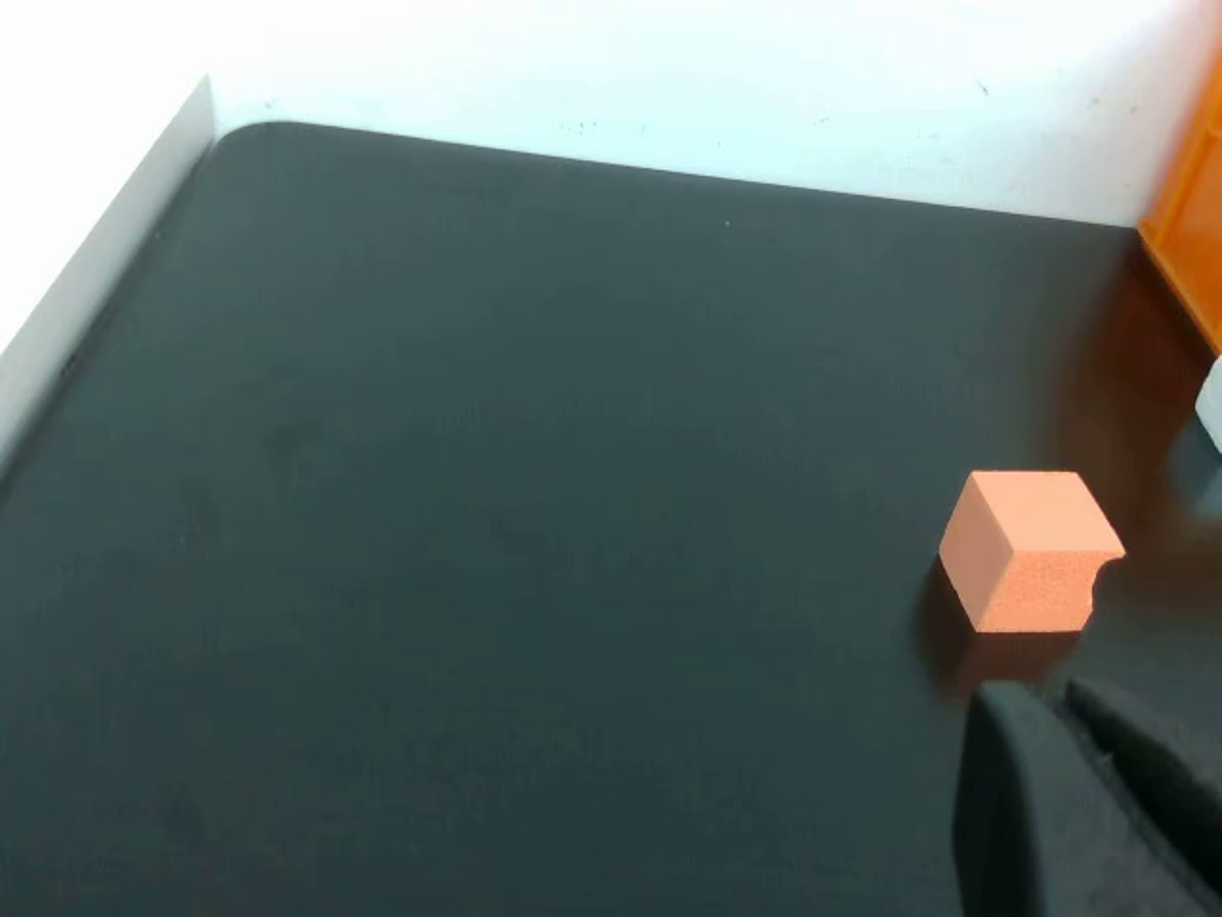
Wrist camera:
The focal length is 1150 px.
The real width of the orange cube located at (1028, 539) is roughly 60 mm.
